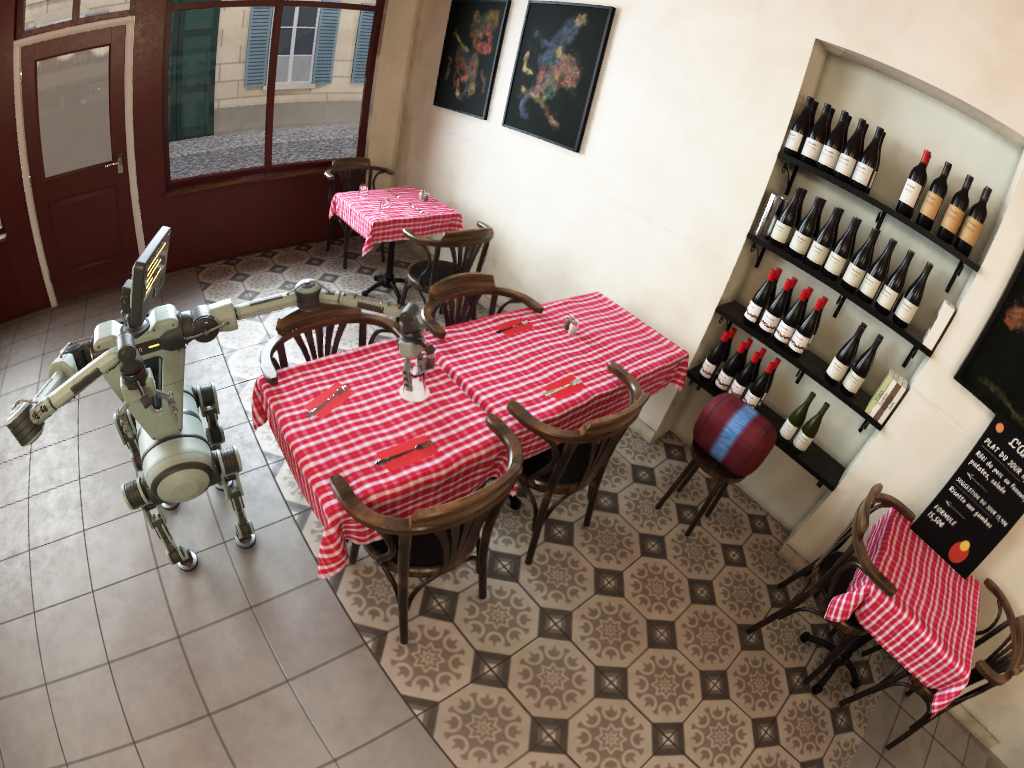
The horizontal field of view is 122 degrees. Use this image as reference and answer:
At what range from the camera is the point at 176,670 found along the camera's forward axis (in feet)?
3.982

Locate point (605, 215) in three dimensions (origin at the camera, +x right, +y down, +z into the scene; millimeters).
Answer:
(524, -944, 2540)

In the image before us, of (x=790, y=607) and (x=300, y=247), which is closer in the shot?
(x=790, y=607)

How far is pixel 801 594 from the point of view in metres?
1.626

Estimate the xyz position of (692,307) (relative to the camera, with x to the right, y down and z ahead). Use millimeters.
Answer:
(916, -388, 2297)

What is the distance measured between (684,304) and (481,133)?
192.3 centimetres

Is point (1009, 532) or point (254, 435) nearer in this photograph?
point (1009, 532)

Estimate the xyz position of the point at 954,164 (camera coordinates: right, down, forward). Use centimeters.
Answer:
(184.9, -91.7, 124.0)

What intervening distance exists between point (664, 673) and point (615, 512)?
850 millimetres

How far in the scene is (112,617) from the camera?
1255mm

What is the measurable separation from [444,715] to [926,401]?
224.1cm

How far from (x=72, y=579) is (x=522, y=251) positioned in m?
3.166

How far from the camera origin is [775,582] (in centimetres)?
206.1

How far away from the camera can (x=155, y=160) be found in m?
2.616

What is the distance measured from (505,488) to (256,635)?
1149 mm

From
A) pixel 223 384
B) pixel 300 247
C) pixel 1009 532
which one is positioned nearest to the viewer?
pixel 1009 532

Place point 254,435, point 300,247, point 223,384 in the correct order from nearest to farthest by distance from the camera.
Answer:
point 254,435 < point 223,384 < point 300,247

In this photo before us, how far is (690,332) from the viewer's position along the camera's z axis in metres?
2.348

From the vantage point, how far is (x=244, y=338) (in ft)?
9.045

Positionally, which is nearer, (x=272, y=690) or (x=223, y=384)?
(x=272, y=690)

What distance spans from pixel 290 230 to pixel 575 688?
4.016 meters

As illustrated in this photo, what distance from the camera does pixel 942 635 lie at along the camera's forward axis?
1071 millimetres

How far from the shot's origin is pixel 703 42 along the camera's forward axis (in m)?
1.744
